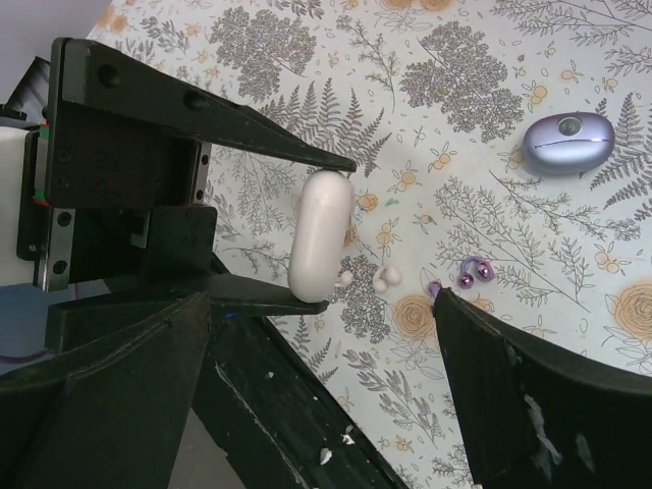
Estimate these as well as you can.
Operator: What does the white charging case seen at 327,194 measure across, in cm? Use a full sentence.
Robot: The breadth of the white charging case seen at 327,194 is about 2.4 centimeters.
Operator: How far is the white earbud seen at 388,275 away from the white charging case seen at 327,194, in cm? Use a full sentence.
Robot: The white earbud seen at 388,275 and the white charging case seen at 327,194 are 18.9 centimeters apart.
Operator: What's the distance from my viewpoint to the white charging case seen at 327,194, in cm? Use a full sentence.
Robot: The z-distance from the camera to the white charging case seen at 327,194 is 18.8 centimeters.
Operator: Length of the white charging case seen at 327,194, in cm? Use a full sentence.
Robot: The overall length of the white charging case seen at 327,194 works out to 6.5 centimeters.
